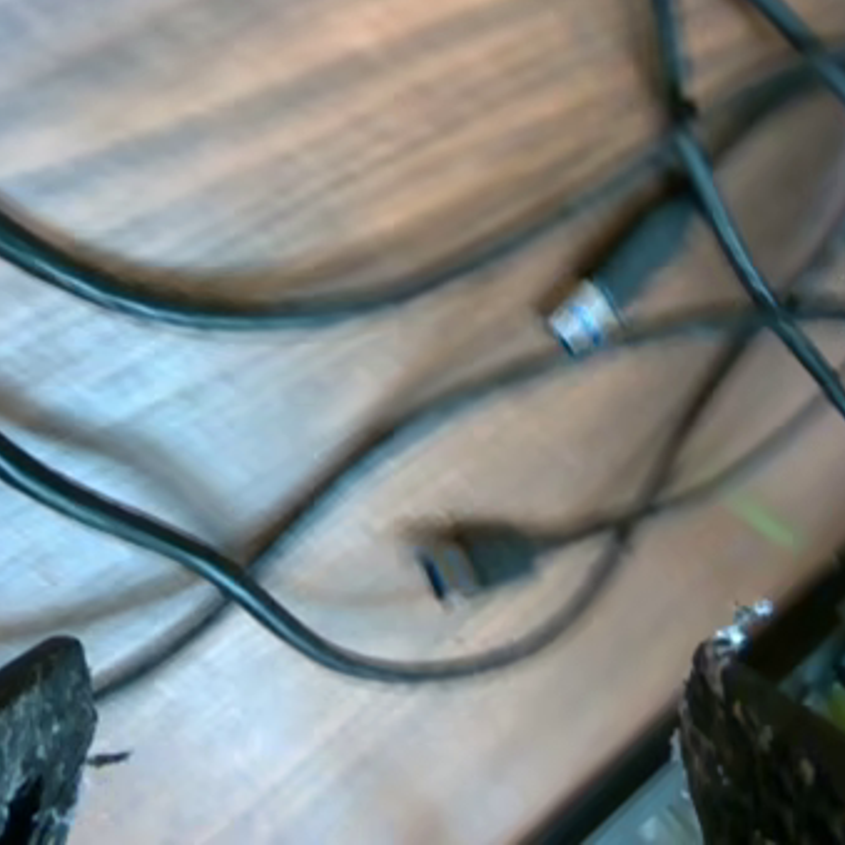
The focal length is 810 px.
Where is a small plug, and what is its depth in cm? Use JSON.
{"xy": [596, 297], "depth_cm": 16.4}
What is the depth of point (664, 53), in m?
0.15
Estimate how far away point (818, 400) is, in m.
0.29
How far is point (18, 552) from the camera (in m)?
0.12
